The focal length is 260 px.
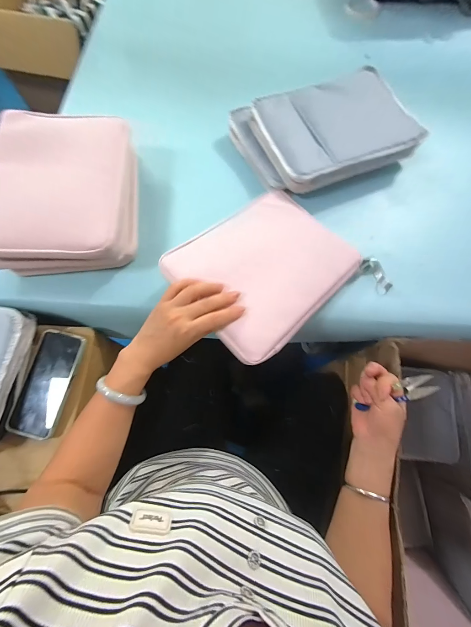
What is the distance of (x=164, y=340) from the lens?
336 millimetres

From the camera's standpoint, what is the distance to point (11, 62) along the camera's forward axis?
4.523ft

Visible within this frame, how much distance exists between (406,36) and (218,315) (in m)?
0.894

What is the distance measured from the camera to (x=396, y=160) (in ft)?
1.703

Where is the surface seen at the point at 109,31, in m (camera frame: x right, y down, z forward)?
(-0.316, -0.710, 0.669)

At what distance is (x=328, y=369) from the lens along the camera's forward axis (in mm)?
735

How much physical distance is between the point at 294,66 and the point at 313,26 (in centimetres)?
13.5

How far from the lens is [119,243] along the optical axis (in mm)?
437

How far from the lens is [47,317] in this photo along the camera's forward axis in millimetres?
490

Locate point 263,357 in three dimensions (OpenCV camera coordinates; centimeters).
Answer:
(3.8, 6.0, 35.9)

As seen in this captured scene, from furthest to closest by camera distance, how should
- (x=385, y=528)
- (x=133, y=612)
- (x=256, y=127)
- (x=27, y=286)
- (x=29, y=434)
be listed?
1. (x=256, y=127)
2. (x=27, y=286)
3. (x=29, y=434)
4. (x=385, y=528)
5. (x=133, y=612)

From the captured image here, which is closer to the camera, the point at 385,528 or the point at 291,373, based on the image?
the point at 385,528

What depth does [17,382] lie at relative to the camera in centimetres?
42.0

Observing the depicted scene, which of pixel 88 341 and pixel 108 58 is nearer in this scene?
pixel 88 341

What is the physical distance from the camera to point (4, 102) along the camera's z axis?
1462 mm

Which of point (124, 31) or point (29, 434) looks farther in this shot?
point (124, 31)

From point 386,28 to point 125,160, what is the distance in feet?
2.511

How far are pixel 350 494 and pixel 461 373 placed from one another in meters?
0.526

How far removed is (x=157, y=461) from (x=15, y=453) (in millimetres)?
216

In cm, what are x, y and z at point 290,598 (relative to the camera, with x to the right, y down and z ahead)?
(4.3, 22.5, 20.7)

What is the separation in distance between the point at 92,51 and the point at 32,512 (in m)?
0.933

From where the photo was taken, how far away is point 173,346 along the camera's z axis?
33.8cm

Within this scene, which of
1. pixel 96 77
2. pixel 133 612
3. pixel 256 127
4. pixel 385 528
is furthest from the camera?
pixel 96 77
